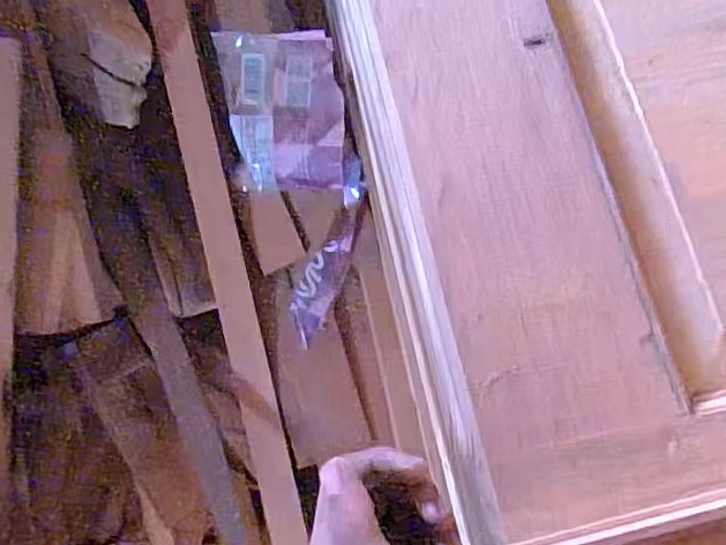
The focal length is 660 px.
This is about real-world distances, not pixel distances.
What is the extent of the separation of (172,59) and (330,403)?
14.03 inches

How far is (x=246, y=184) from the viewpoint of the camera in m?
0.618

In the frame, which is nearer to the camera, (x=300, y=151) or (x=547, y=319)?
(x=547, y=319)

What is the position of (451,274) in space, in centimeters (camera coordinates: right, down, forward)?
(5.0, 0.1, 37.4)

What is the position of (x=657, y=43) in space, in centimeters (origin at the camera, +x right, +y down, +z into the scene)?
(19.2, -14.9, 43.4)

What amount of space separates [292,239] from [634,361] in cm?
34.7

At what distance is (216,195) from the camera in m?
0.611

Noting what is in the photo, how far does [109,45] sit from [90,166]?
11.2 centimetres

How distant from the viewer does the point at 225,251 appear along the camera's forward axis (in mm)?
610

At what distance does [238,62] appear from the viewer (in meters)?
0.574

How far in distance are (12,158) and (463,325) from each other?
1.303 feet

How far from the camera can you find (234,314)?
609mm

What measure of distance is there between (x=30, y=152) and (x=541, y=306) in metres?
0.432

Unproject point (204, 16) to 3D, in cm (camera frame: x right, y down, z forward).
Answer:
(-15.6, -25.3, 65.1)

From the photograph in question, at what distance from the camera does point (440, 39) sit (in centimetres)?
42.6

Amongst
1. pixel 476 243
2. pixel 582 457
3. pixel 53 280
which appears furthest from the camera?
pixel 53 280

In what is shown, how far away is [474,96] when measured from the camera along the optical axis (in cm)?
41.3

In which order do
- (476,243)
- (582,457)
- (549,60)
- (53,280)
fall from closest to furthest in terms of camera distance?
(582,457) → (476,243) → (549,60) → (53,280)

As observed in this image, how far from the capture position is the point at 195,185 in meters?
0.612

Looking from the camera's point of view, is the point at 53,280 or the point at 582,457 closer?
the point at 582,457

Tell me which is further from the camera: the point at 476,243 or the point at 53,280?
the point at 53,280

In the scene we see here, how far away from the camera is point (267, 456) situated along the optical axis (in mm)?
597

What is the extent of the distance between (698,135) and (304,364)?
37.2 cm
